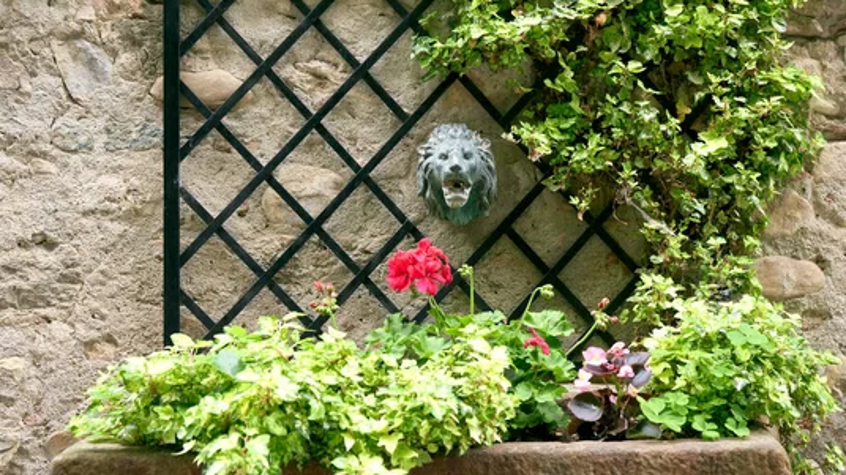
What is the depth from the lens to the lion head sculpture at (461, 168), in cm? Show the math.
Edge pixels: (458, 122), (458, 225)
Real size parallel to the image plane ≈ 27.3 cm
Apparent size = 225 - 122 = 103 px
Focal length ≈ 1180 px
Distance = focal length * real size / apparent size = 1180 * 27.3 / 103 = 312.8 cm
